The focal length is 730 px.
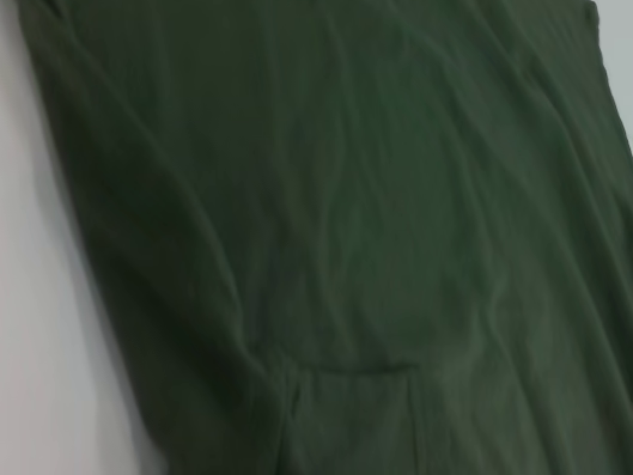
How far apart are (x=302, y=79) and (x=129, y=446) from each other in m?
0.171

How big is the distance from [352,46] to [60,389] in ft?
0.716

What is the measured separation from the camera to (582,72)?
0.555 metres

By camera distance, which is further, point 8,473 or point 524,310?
point 524,310

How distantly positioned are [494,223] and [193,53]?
0.606 ft

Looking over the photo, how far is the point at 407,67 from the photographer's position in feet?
1.223

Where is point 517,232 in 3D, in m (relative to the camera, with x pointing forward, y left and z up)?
(0.388, -0.107, 0.003)

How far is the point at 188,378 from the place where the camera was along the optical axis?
0.679ft

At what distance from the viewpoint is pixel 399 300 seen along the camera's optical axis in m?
0.295

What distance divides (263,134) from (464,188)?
0.433 feet

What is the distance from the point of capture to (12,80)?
216mm

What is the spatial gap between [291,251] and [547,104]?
0.270 metres

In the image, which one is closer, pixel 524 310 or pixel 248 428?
pixel 248 428

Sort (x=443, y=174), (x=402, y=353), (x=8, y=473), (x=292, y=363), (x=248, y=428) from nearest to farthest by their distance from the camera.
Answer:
(x=8, y=473) → (x=248, y=428) → (x=292, y=363) → (x=402, y=353) → (x=443, y=174)

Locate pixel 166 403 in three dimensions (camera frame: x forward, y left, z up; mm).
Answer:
(204, 42, -46)

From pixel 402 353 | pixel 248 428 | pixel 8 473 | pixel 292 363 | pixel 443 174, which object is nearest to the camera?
pixel 8 473

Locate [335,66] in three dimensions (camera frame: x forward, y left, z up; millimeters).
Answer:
(328, -9, 77)

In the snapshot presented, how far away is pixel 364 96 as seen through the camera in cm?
33.6

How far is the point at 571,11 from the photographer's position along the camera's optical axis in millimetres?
590

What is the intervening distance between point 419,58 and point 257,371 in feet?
0.762

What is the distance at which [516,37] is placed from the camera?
47.9 cm

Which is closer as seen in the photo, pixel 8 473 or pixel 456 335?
pixel 8 473

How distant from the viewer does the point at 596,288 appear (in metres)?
0.423
